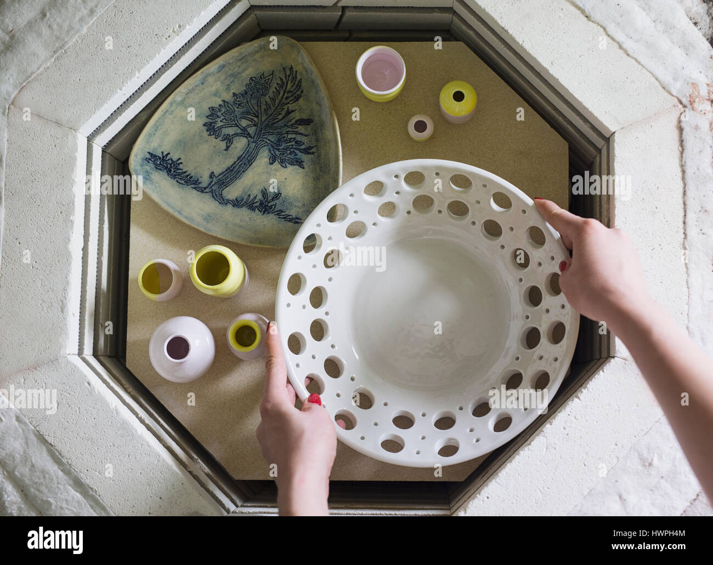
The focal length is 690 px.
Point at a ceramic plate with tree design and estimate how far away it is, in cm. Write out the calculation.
Position in the image: (244, 144)
Edges: (171, 213), (318, 75)
Span in the image = √((318 − 171)² + (213 − 75)²) = 202 px
Actual span ≈ 24.9 cm
Distance from the camera = focal length × actual span ÷ span in the image = 690 × 24.9 ÷ 202 = 85.1 cm
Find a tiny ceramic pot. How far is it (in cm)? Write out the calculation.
Position in the image: (182, 349)
Edges: (156, 372), (207, 326)
Span in the image = √((207 − 156)² + (372 − 326)²) = 69 px
Actual span ≈ 7.8 cm
Distance from the camera = focal length × actual span ÷ span in the image = 690 × 7.8 ÷ 69 = 78.0 cm
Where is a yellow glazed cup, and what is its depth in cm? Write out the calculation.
Position in the image: (218, 271)
Edges: (193, 261), (247, 284)
Span in the image = √((247 − 193)² + (284 − 261)²) = 59 px
Actual span ≈ 6.8 cm
Distance from the camera = focal length × actual span ÷ span in the image = 690 × 6.8 ÷ 59 = 79.5 cm
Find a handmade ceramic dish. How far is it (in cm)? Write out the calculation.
Position in the image: (427, 311)
Edges: (386, 166), (468, 458)
Span in the image = √((468 − 386)² + (458 − 166)²) = 303 px
Actual span ≈ 35.8 cm
Distance from the camera = focal length × actual span ÷ span in the image = 690 × 35.8 ÷ 303 = 81.5 cm
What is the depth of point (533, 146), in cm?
83.7
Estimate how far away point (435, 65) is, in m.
0.85
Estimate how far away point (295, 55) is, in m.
0.85
